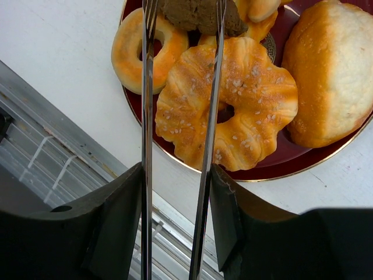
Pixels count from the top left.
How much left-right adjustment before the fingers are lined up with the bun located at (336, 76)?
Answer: 13.8 cm to the right.
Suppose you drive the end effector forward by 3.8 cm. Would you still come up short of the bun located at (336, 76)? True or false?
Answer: True.
